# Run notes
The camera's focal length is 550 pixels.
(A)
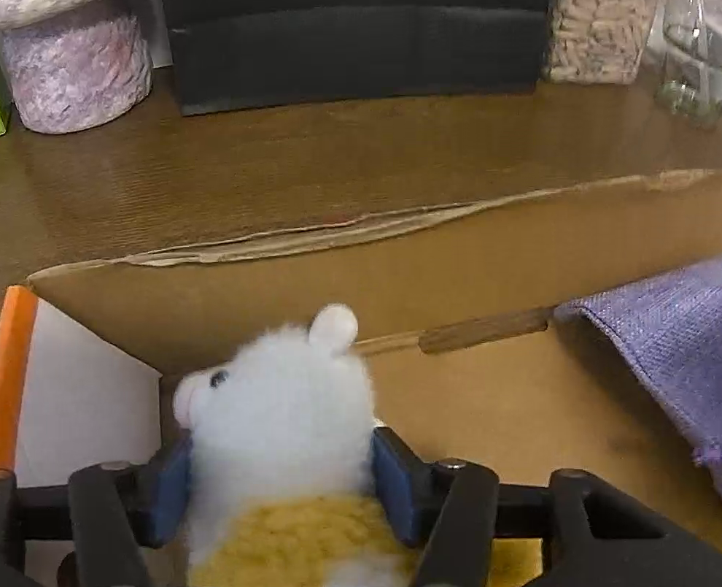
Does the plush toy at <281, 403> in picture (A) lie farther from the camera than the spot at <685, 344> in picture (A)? No
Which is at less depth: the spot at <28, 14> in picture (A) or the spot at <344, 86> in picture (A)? The spot at <28, 14> in picture (A)
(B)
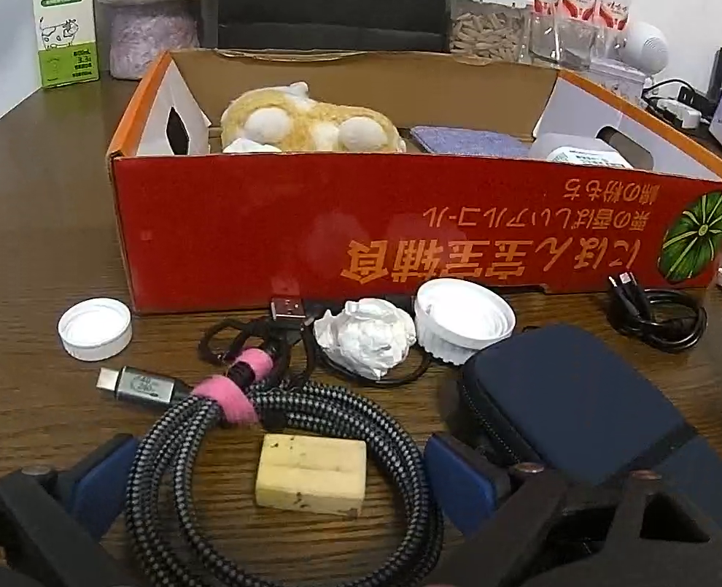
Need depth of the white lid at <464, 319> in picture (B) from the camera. 209 millimetres
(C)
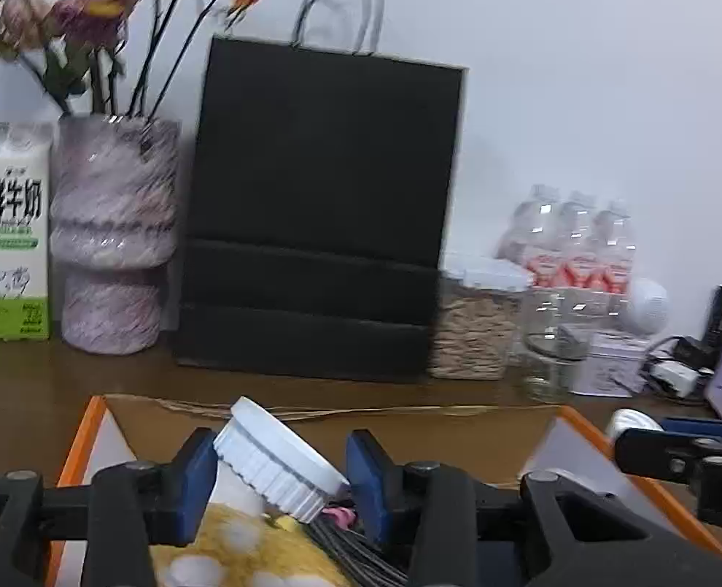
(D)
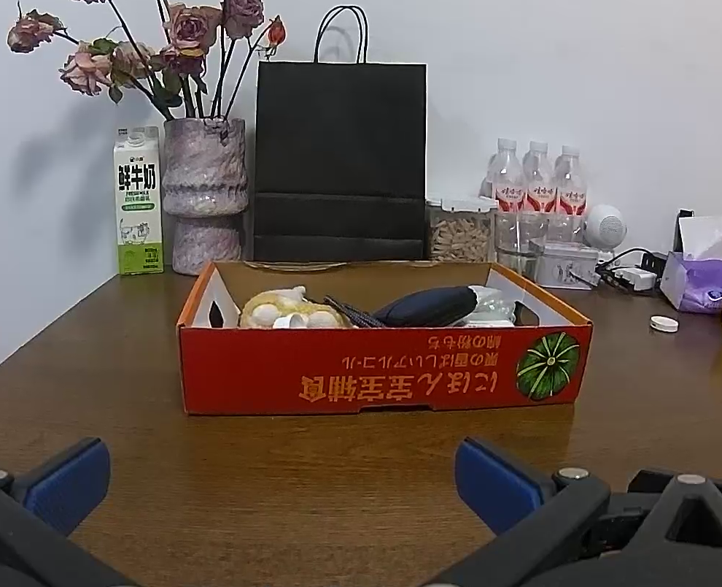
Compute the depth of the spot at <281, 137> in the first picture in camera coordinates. 326 millimetres
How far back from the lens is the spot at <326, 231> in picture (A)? 169 millimetres
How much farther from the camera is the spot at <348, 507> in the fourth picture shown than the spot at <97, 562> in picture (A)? 241 millimetres
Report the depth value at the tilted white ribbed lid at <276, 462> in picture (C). 138 millimetres
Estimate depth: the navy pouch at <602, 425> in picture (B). 156 millimetres
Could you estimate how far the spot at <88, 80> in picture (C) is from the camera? 438 millimetres
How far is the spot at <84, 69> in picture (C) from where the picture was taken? 434 millimetres
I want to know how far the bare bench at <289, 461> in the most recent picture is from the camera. 345 millimetres
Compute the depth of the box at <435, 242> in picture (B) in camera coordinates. 223 millimetres
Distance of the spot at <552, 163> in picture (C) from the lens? 665 millimetres
